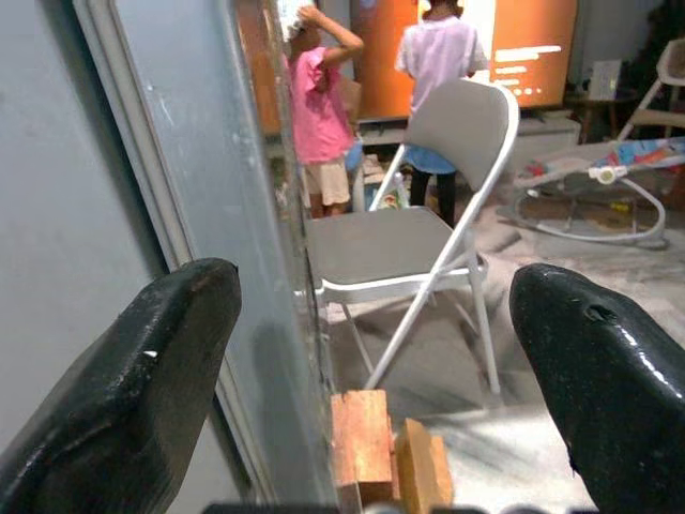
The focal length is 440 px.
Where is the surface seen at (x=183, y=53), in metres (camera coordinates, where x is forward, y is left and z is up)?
(0.109, 0.040, 0.051)

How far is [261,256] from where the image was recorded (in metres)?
0.13

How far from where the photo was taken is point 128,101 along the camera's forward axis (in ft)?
0.36

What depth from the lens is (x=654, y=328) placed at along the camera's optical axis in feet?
0.22

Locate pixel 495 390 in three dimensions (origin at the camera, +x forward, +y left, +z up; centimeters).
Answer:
(107.4, -37.1, -33.0)

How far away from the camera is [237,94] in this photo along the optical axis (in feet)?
0.38

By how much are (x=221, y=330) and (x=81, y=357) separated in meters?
0.03

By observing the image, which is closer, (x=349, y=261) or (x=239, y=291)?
(x=239, y=291)

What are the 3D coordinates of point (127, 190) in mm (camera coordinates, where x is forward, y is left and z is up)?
(123, 61, 19)

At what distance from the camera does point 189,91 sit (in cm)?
11.2

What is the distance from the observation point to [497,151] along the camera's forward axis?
785 millimetres

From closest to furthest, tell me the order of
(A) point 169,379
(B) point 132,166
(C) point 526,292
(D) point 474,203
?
(A) point 169,379 < (C) point 526,292 < (B) point 132,166 < (D) point 474,203

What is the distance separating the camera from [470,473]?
909 millimetres

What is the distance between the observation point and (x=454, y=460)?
0.94 metres

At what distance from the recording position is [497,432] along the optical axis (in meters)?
0.99

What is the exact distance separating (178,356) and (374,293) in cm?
78.6

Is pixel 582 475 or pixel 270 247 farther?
pixel 270 247

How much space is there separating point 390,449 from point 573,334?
77.6 centimetres

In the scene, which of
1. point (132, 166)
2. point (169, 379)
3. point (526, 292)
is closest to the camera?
point (169, 379)

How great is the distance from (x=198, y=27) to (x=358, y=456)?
30.47 inches

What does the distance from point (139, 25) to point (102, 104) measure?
0.02m

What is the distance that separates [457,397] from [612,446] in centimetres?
109.9

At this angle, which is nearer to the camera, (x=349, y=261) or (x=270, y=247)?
(x=270, y=247)
